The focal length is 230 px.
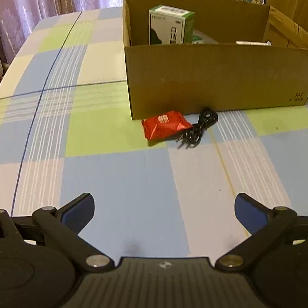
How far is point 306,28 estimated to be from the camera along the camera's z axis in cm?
79.9

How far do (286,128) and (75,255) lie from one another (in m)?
0.37

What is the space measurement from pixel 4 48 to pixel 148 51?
171.2 centimetres

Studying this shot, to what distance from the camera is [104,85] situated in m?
0.40

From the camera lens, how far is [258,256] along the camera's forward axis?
2.45 inches

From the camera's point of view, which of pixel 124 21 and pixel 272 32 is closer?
pixel 124 21

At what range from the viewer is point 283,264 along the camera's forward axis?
0.05 metres

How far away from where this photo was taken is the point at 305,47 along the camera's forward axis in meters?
0.32

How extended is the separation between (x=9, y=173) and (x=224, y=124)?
1.103ft

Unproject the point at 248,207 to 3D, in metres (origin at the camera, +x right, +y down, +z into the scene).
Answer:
(0.050, 0.029, 0.112)

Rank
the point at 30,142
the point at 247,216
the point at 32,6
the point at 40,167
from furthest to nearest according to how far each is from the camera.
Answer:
the point at 32,6 → the point at 30,142 → the point at 40,167 → the point at 247,216

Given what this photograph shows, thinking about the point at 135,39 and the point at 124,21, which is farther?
the point at 135,39

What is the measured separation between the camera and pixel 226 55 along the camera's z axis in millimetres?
266

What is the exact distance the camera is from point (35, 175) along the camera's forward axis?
28.8 cm

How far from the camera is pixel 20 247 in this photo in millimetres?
61

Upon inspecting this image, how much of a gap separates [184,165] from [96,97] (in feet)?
0.66

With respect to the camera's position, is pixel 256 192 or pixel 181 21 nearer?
pixel 181 21

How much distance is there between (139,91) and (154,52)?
0.06m

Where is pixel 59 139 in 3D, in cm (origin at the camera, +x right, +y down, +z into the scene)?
(-14.4, -2.2, 32.7)

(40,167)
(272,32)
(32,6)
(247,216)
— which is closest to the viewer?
(247,216)

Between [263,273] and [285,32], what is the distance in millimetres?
484

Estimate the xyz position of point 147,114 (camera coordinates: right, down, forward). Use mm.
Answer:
(-10, -60, 342)

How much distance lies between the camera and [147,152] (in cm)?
31.1
